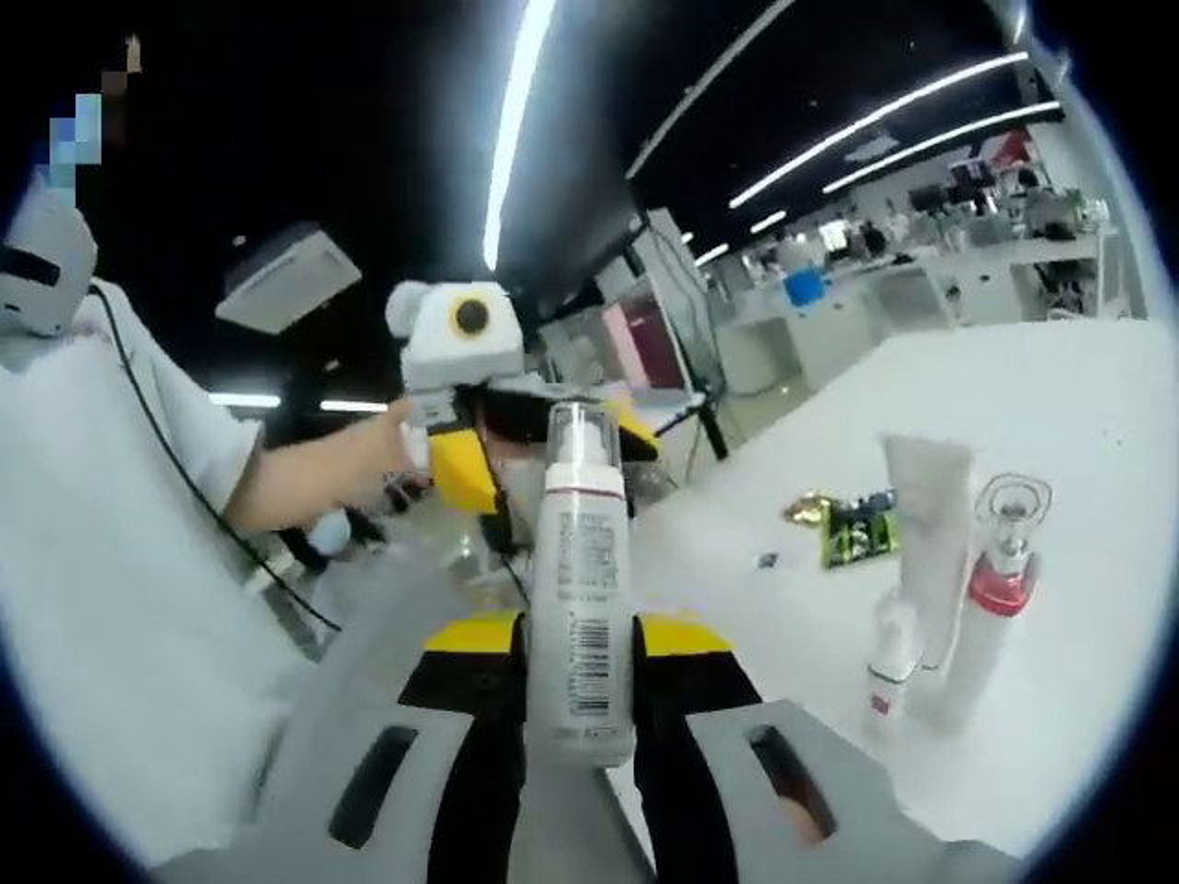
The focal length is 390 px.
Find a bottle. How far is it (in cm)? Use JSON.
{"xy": [583, 606], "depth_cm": 9.8}
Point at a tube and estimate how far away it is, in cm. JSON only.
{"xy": [914, 479], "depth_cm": 14.0}
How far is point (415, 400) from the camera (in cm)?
21.9
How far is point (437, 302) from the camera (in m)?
0.216
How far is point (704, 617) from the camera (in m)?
0.365
